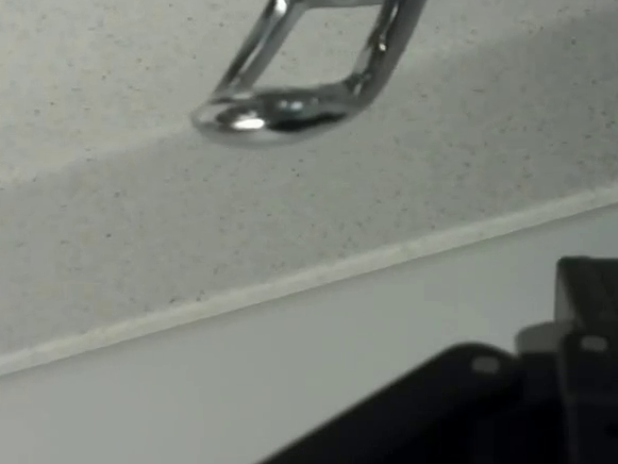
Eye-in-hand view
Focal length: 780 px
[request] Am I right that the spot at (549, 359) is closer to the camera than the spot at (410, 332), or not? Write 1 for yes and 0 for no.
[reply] 1
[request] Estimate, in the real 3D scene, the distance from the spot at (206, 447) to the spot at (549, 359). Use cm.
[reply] Roughly 19.9 centimetres.
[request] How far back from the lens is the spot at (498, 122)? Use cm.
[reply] Roughly 32.7 centimetres.
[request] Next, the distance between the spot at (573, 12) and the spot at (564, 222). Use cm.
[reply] Roughly 10.9 centimetres.
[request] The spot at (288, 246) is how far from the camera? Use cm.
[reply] Roughly 33.1 centimetres.
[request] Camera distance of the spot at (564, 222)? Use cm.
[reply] Roughly 29.9 centimetres.
